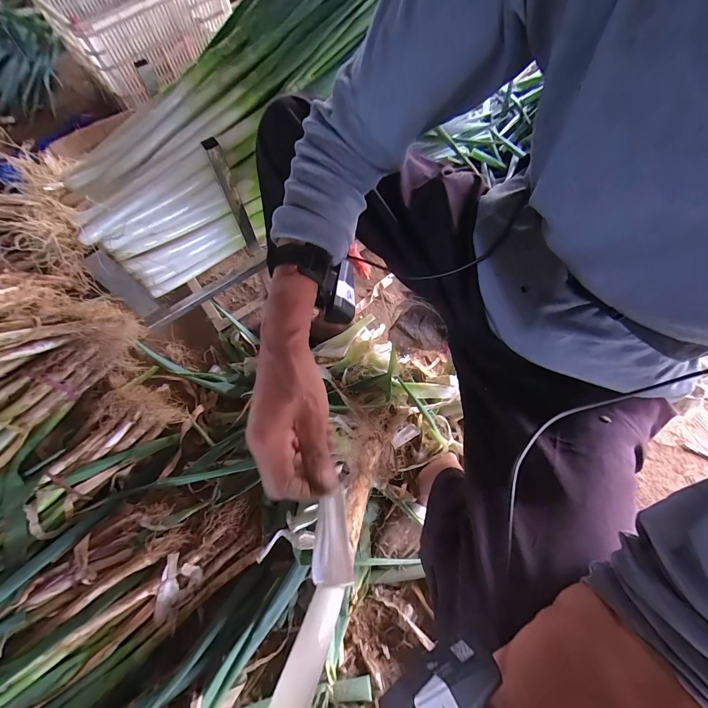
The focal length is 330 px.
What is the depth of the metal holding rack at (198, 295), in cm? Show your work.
Opposite edges: (224, 153), (97, 281)
Real size ≈ 32.6 cm
Size in pixels = √((224 - 97)² + (281 - 153)²) = 180 px
Depth = focal length × real size / size in pixels = 330 × 32.6 / 180 = 59.8 cm
